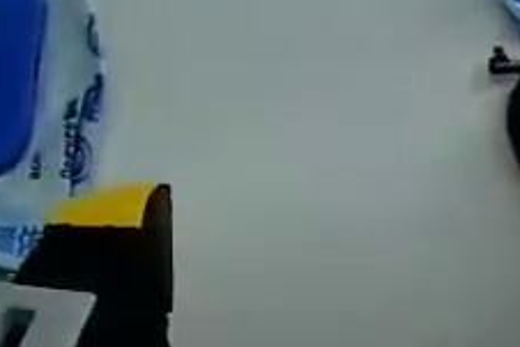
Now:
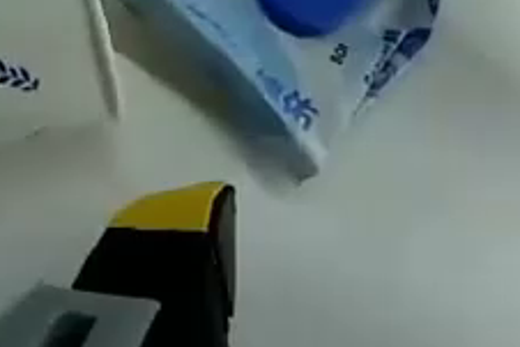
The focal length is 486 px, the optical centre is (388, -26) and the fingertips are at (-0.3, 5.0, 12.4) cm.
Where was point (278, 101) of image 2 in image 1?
[13, 248]
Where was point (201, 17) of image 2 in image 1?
out of view
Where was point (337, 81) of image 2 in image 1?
[42, 197]
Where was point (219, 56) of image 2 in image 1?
out of view
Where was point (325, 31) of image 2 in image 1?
[22, 150]
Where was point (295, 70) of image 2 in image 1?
[15, 207]
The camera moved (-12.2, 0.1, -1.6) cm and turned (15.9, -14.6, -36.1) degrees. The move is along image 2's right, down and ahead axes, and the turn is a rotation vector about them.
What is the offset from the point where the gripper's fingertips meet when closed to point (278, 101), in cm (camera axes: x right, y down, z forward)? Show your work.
In image 1: (13, 248)
Lens distortion: too large to triangulate
Estimated depth ≈ 15.1 cm
Right of the camera ≈ -3.6 cm
Down from the camera ≈ 4.1 cm
From the fingertips = (right, down, depth) - fingertips = (-3.6, 4.1, 15.1) - (-0.3, 5.0, 12.4) = (-3.3, -0.9, 2.7) cm
Would closing now pinch that exact spot? no
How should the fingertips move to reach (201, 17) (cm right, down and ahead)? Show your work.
In image 1: out of view, so can't triangulate
Estimated depth ≈ 14.7 cm
Right of the camera ≈ -6.0 cm
Down from the camera ≈ 1.4 cm
From the fingertips = (right, down, depth) - fingertips = (-6.0, 1.4, 14.7) - (-0.3, 5.0, 12.4) = (-5.7, -3.6, 2.3) cm
Would closing now pinch that exact spot? no
